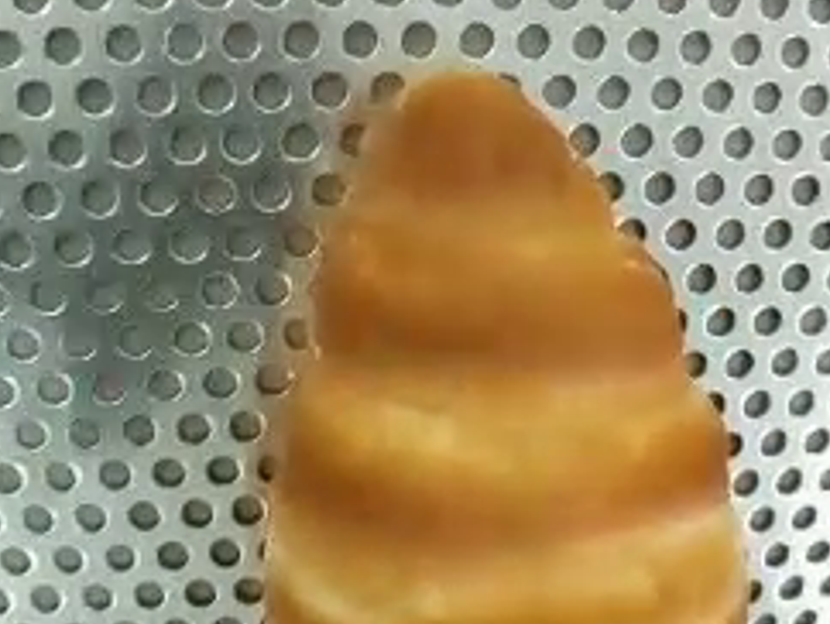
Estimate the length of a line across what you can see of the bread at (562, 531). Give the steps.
Real span ~ 6.1 cm
Edges: (269, 531), (735, 531)
Apparent span = 735 - 269 = 466 px
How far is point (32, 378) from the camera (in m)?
0.175
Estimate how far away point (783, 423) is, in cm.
19.2
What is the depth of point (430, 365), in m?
0.146
